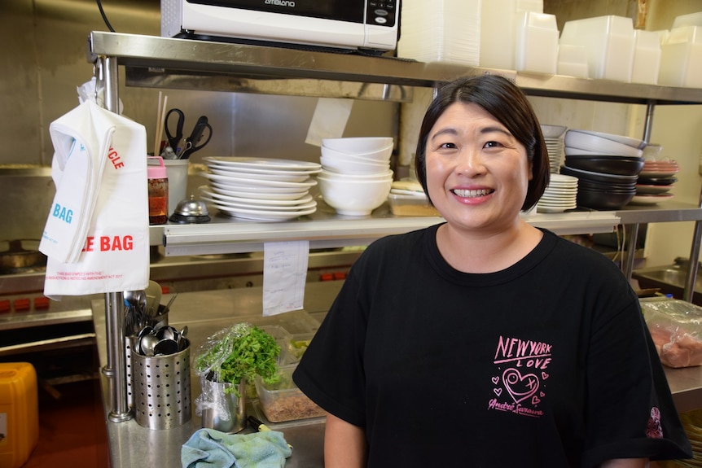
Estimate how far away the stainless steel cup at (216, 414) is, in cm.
150.2
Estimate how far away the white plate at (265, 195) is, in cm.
159.0
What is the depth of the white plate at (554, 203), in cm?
207.2
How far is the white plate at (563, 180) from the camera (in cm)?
207.0
